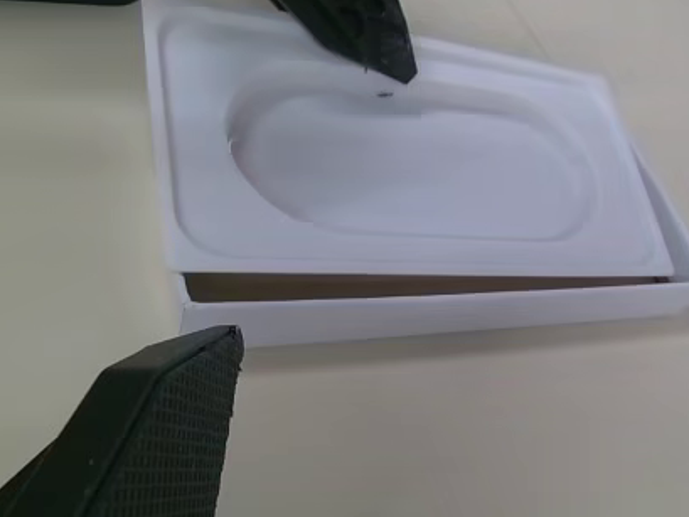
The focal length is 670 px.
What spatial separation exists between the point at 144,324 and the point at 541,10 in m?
0.262

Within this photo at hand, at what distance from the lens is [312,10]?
0.211 metres

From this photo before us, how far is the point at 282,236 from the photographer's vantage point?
0.177 metres

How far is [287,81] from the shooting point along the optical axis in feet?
0.731

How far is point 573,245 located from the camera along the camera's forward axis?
214 mm

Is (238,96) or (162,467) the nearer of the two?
(162,467)

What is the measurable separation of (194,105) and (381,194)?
6.1 cm

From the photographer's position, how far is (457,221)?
0.704 ft

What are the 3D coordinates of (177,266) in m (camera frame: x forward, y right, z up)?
(0.162, -0.039, -0.002)

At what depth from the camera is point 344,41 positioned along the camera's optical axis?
0.714ft

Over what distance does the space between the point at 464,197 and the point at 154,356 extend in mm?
157

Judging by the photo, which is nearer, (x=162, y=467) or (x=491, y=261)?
(x=162, y=467)

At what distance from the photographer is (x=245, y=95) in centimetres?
21.1

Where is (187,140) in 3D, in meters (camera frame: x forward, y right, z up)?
(0.189, -0.042, 0.032)

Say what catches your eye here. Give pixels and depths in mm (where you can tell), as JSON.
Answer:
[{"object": "insert", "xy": [403, 179]}, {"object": "white box", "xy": [438, 310], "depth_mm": 180}]

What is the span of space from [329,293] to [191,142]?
0.185 feet

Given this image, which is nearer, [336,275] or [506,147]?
[336,275]

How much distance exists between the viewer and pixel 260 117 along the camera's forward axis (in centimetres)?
21.7
